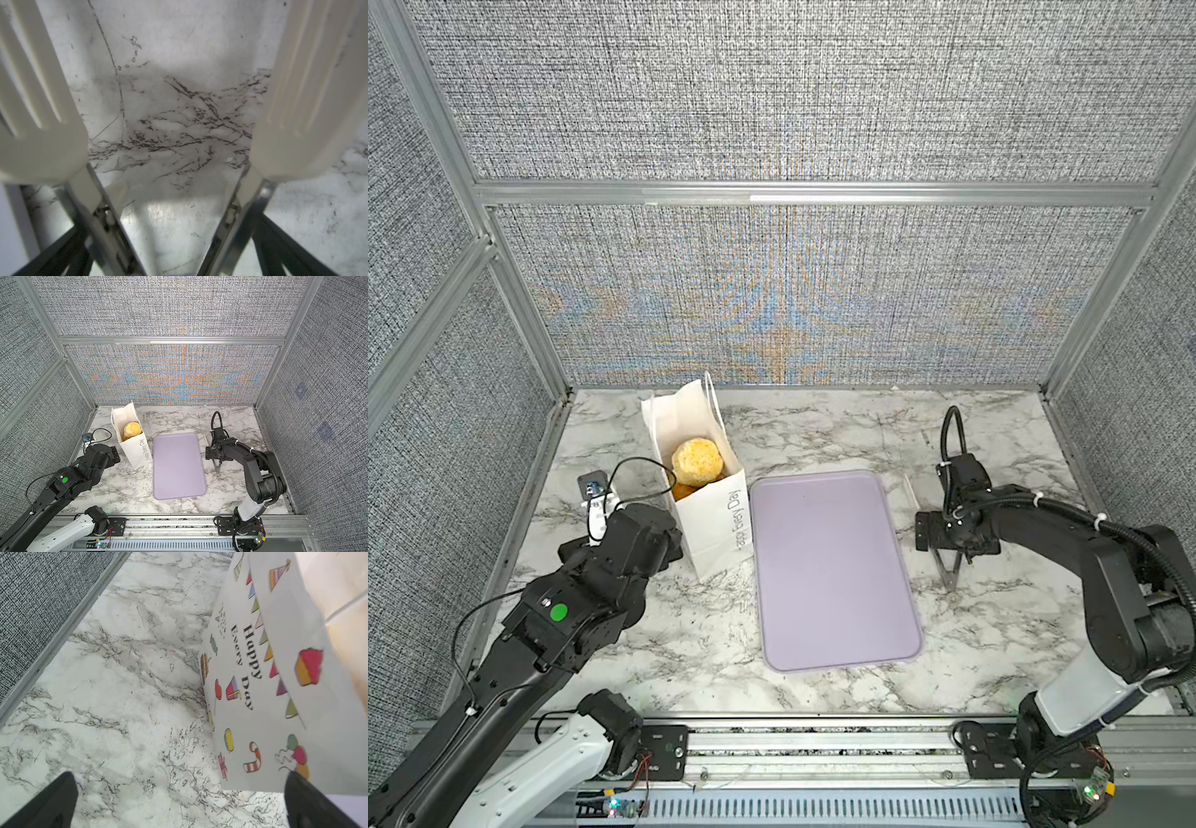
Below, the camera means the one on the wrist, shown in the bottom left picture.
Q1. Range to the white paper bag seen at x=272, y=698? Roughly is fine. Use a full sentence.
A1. The image puts the white paper bag seen at x=272, y=698 at a depth of 157 millimeters.

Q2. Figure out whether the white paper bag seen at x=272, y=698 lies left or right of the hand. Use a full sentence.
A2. Relative to the gripper, the white paper bag seen at x=272, y=698 is on the right.

